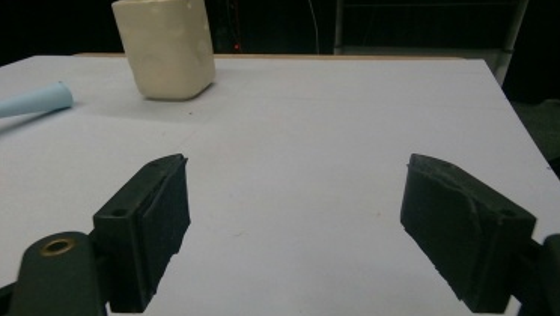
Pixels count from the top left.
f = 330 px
Question: What's the camera depth reading for the point at (511, 151), in cm?
Answer: 25.1 cm.

Question: Determine whether the point at (480, 134) or the point at (360, 206) is closer to the camera.
Answer: The point at (360, 206).

Question: camera to the point at (315, 137) distance pls
Measure in cm.
Answer: 28.7 cm.

